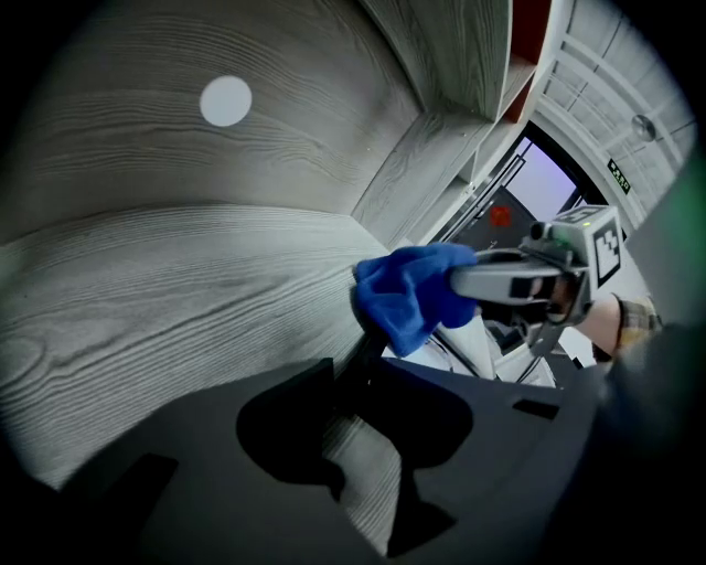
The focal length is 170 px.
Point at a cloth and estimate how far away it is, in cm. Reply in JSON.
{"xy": [403, 291], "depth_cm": 15.7}
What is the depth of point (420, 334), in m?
0.155
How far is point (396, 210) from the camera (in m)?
0.320
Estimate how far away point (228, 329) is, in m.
0.088
